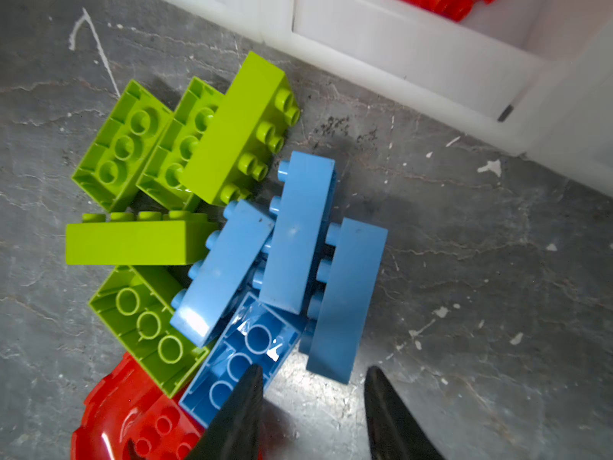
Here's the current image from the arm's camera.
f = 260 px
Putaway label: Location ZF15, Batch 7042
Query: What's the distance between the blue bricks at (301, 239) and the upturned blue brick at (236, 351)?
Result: ~6.3 centimeters
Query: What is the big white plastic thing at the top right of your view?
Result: A white plastic bin
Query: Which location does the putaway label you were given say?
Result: The label gives the location as ZF15.
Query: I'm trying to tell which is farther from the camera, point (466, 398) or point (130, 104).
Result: point (130, 104)
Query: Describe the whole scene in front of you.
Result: A cluster of lime green and blue building bricks lies on a scratched grey surface, some on their sides and some with their hollow undersides showing. A white plastic bin with something red in it is at the top right, and a round red item with red brick-like pieces is at the lower left. Two dark gripper tips poke in at the bottom.
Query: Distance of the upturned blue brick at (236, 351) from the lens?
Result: ~12.8 centimeters
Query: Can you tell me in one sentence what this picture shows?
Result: Lime green and blue toy bricks are grouped on a worn grey surface, with a white plastic container and some red items at the edges.
